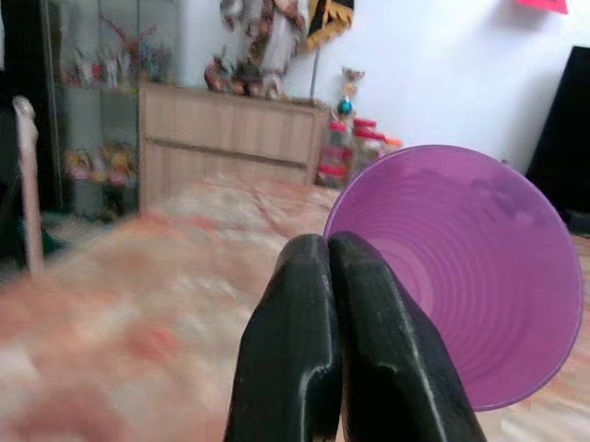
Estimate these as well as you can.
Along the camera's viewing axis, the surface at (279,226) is 61.8 cm out.
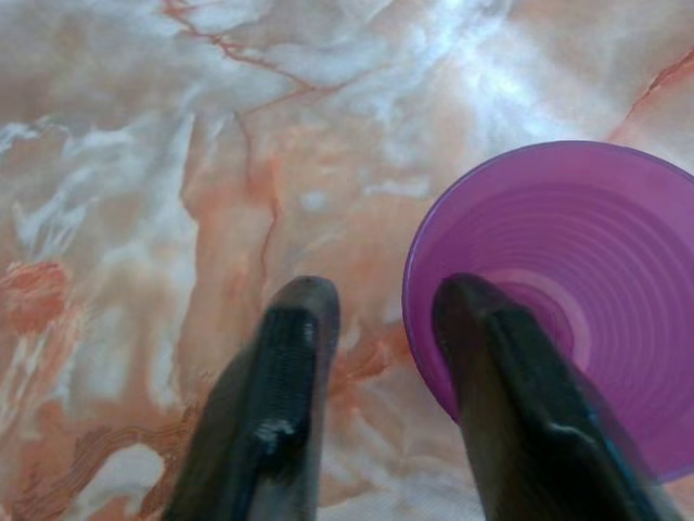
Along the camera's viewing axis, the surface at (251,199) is 21.9 cm out.
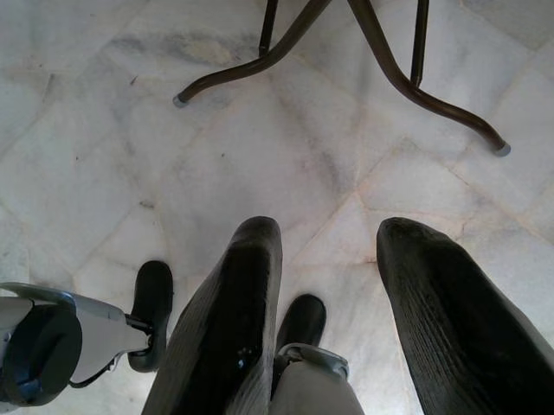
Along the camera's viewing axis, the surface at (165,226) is 68.6 cm out.
